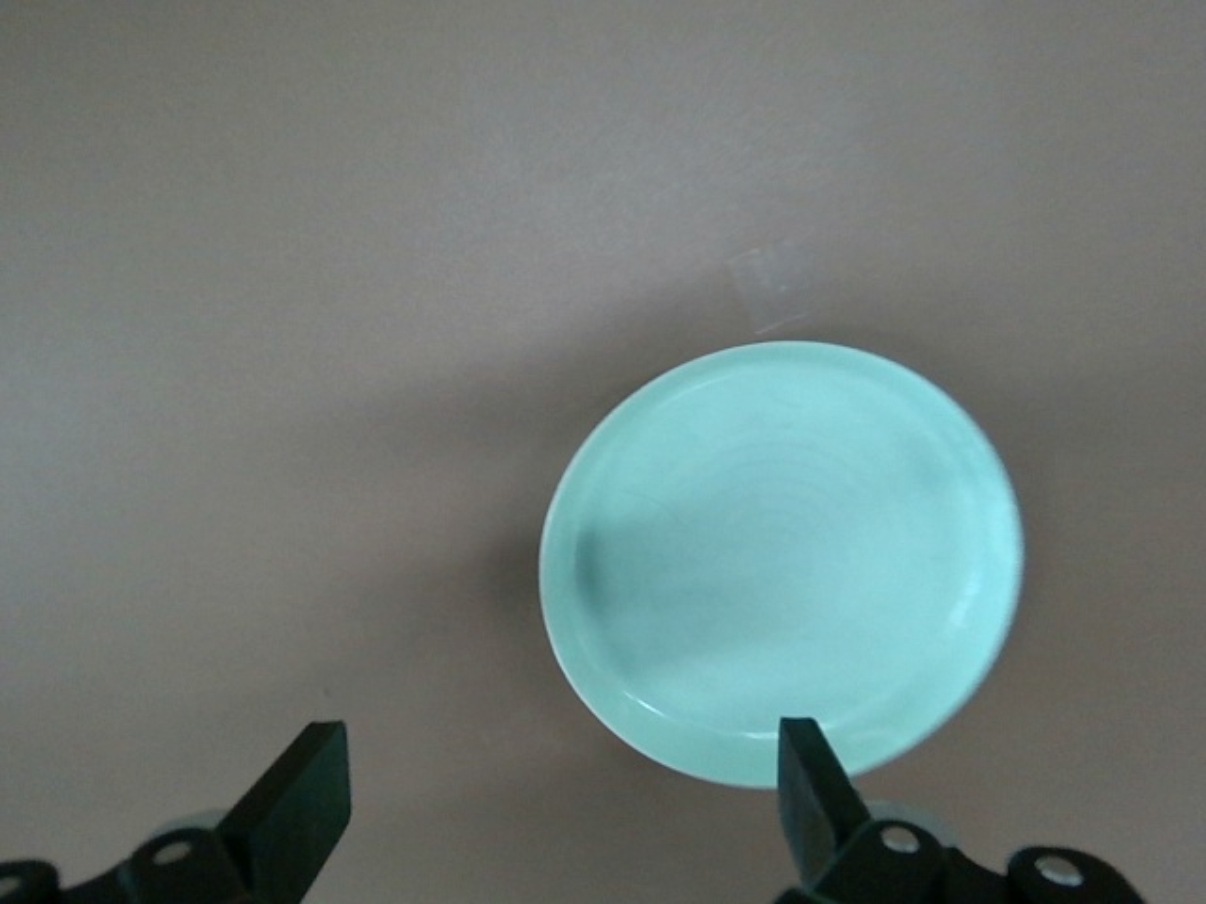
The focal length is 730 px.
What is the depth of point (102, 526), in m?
0.300
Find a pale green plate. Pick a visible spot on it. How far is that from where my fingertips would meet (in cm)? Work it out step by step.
Where the fingertips would meet: at (563, 736), depth: about 16.4 cm
Pale green plate: at (784, 532), depth: about 29.2 cm
Forward = object depth - fingertip depth = 29.2 - 16.4 = 12.8 cm
Right of the fingertips: about 8.1 cm
Down from the fingertips: about -3.4 cm
Straight-line distance = sqrt(forward^2 + right^2 + down^2) = sqrt(12.8^2 + 8.1^2 + (-3.4)^2) = 15.5 cm
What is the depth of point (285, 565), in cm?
30.3
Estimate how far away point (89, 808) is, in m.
0.332
